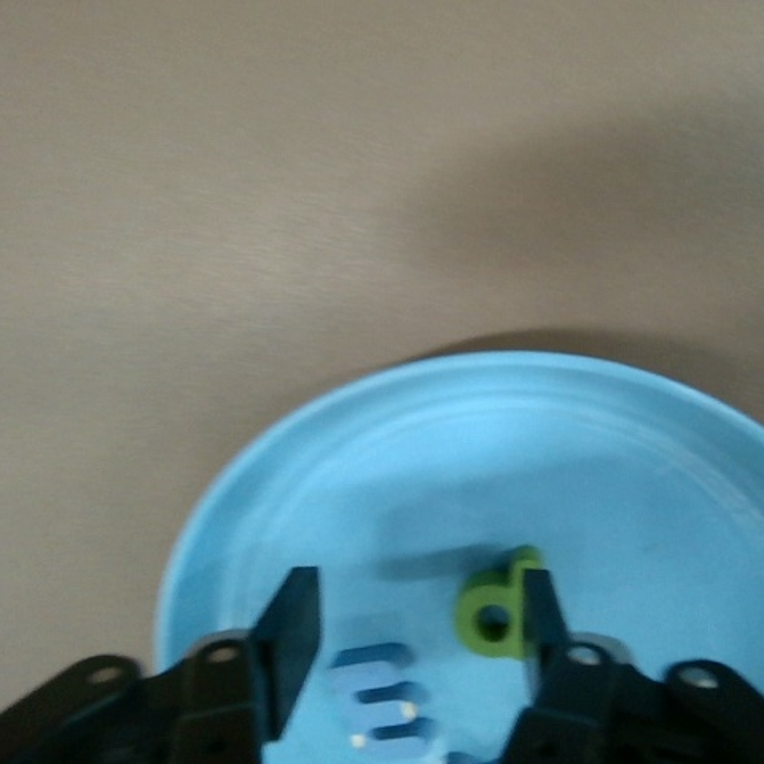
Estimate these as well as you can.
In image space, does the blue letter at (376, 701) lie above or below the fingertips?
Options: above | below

below

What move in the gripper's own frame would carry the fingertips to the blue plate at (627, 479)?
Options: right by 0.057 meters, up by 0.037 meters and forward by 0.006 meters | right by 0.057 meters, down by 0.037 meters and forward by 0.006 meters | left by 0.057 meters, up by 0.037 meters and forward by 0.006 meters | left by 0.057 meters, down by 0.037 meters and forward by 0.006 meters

right by 0.057 meters, up by 0.037 meters and forward by 0.006 meters

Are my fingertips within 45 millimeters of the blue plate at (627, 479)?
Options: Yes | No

No

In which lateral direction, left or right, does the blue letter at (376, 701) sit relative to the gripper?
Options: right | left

left

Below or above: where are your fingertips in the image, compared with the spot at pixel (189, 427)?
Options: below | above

below

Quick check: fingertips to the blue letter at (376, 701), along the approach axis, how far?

0.019 meters

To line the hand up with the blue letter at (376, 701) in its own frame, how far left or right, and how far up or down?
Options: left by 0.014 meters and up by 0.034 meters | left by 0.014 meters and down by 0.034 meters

left by 0.014 meters and down by 0.034 meters

